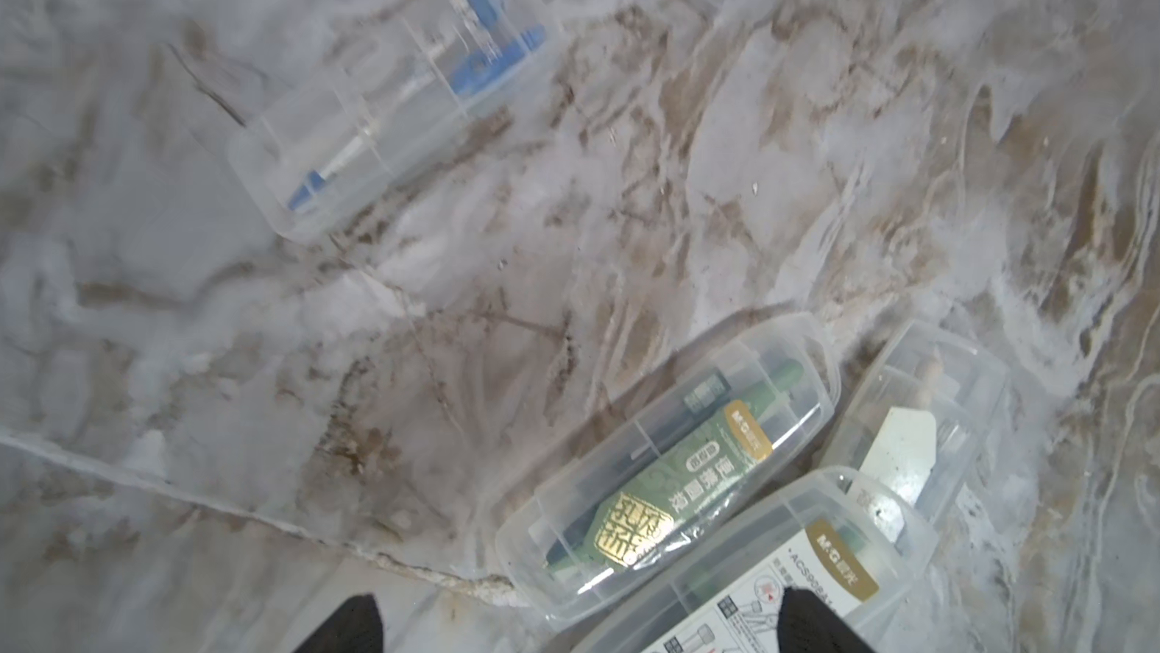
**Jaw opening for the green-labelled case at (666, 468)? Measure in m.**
Somewhere near 0.045 m.

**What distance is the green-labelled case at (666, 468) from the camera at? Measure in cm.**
The depth is 17.3 cm.

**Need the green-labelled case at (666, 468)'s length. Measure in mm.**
141 mm.

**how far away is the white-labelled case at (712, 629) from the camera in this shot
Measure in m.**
Approximately 0.159 m.

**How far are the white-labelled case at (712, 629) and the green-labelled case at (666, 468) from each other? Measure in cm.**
My estimate is 4.8 cm.

